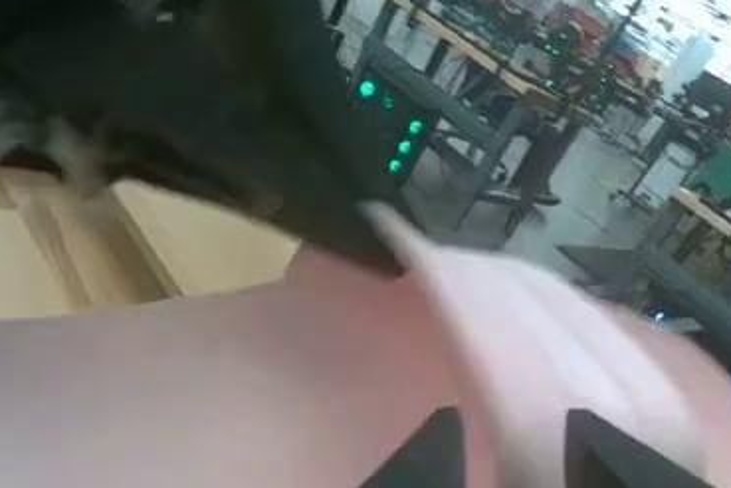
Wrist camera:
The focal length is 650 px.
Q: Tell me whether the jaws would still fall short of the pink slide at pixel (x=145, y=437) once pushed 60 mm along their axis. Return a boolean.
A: False
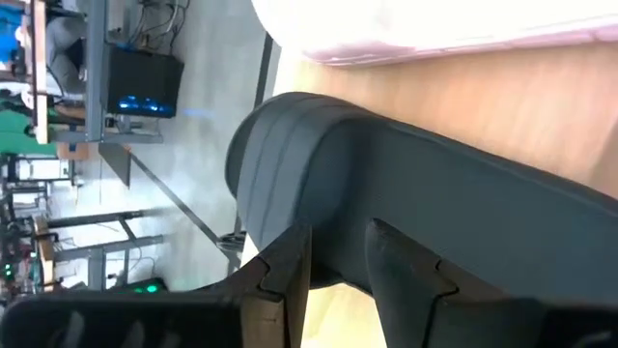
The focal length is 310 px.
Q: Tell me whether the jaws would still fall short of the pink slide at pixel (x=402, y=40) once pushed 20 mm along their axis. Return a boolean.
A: True
